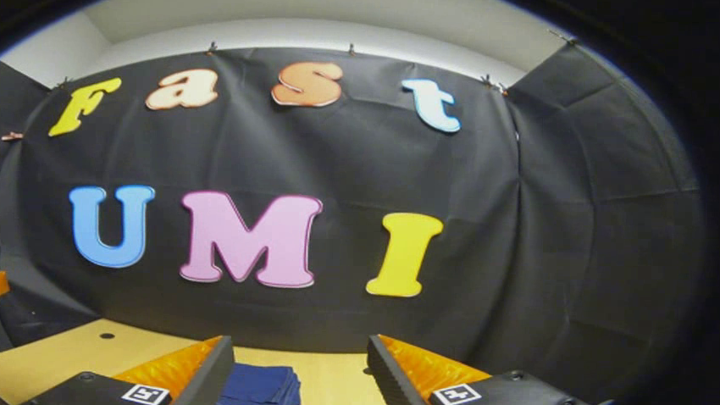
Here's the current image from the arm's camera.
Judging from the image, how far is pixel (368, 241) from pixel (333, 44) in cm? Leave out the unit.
79.0
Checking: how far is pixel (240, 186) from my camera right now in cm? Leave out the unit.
69.1
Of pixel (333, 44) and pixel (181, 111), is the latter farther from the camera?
no
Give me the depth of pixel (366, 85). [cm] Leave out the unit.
79.6
